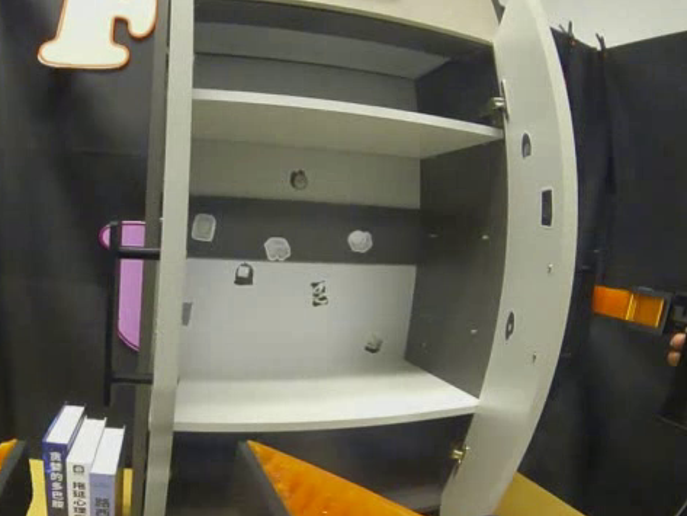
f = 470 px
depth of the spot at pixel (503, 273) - 66.2 cm
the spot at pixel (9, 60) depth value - 64.5 cm
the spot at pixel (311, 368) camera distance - 82.9 cm
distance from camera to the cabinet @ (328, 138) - 74.3 cm
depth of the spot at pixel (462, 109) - 74.7 cm
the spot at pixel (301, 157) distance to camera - 81.0 cm
